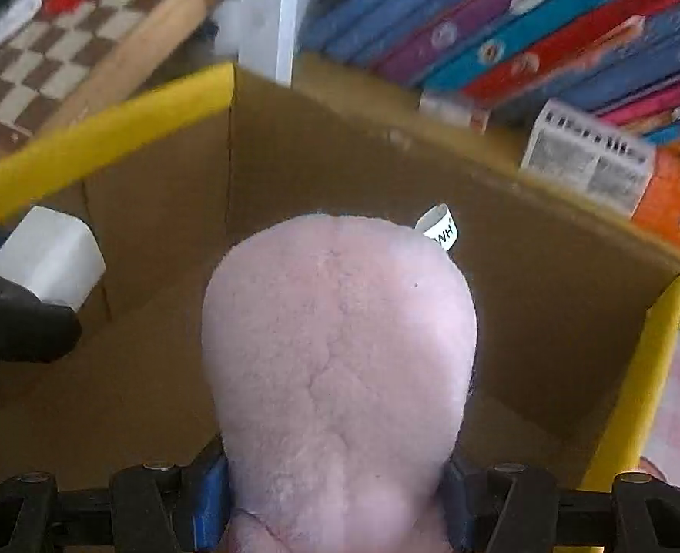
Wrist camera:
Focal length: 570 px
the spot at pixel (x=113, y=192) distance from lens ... 253 millimetres
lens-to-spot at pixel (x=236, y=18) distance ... 486 millimetres
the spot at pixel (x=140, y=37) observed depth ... 387 millimetres
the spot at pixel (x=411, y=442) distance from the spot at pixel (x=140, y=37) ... 387 millimetres
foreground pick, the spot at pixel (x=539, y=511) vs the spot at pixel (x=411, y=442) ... The spot at pixel (x=539, y=511)
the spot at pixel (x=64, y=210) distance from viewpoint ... 232 millimetres
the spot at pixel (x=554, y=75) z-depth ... 390 millimetres
